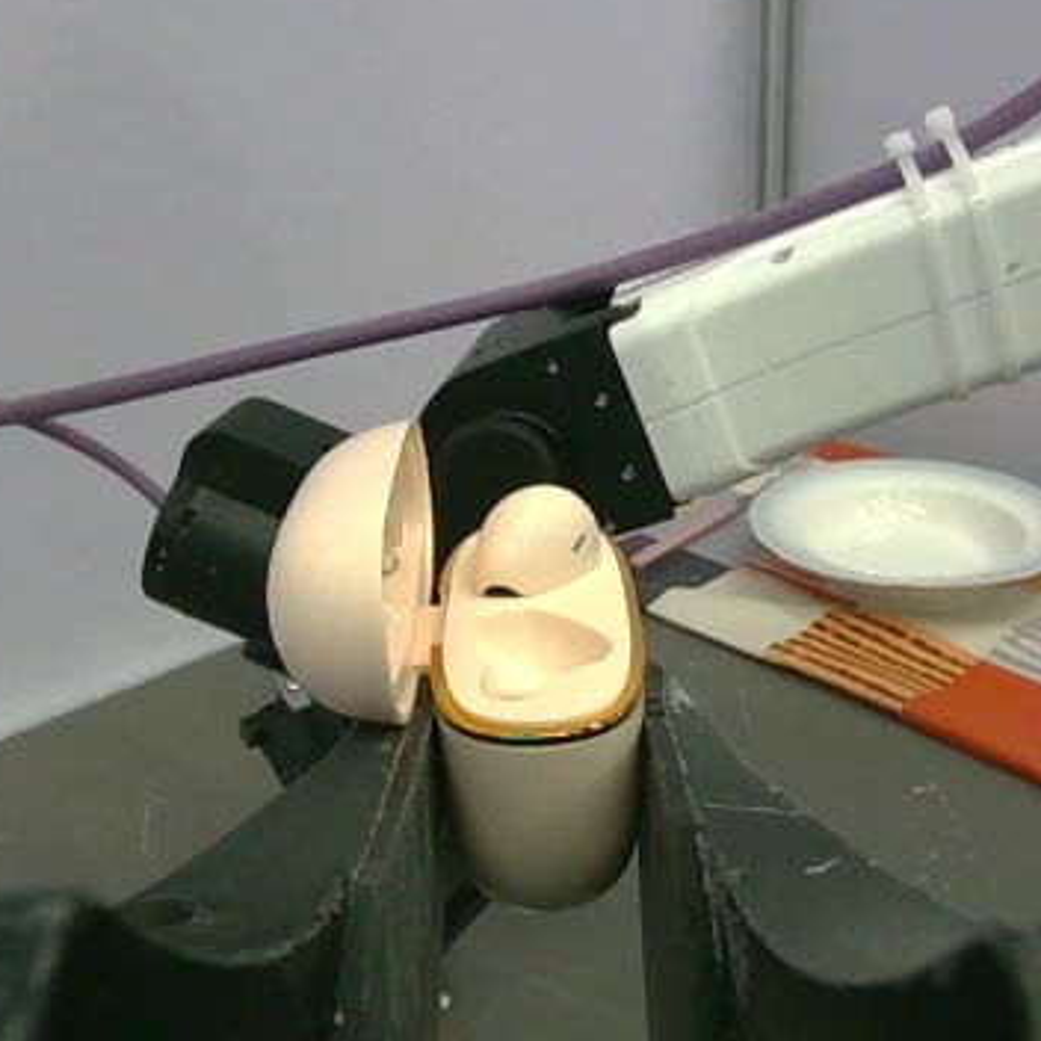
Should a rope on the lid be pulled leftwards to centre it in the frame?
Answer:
no
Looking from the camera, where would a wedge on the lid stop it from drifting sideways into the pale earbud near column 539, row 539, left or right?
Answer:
right
